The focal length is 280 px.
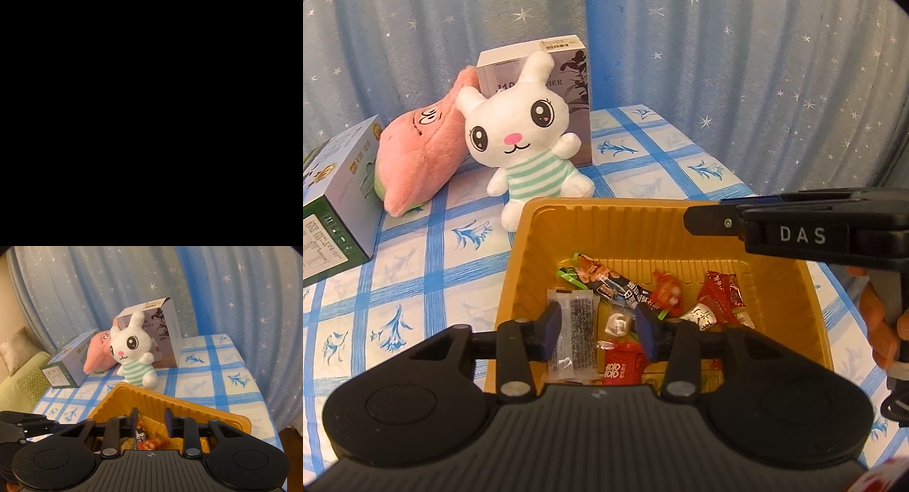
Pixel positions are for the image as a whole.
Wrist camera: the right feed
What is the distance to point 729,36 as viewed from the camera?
1.433ft

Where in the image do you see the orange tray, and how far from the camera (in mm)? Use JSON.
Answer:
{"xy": [791, 288], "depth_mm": 220}

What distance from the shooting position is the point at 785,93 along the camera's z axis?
559 millimetres

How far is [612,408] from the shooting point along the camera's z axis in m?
0.054

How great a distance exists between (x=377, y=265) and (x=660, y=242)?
1.214 ft

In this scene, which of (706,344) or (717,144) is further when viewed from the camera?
(717,144)

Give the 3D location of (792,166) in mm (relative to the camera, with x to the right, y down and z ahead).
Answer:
(646, -240, 756)

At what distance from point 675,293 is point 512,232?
0.665 ft

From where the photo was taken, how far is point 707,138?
25.23 inches

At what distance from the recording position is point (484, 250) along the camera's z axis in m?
0.317

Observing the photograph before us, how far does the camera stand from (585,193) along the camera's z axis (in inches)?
12.06

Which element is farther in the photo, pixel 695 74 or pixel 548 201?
pixel 695 74

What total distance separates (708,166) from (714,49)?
0.988 feet

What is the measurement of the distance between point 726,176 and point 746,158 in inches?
14.56

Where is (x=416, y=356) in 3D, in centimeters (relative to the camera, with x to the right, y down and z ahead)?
(-5.6, 3.6, 6.8)

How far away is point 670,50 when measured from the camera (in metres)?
0.479

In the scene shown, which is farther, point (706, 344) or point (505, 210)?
point (505, 210)

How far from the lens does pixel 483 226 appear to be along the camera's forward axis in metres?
0.343
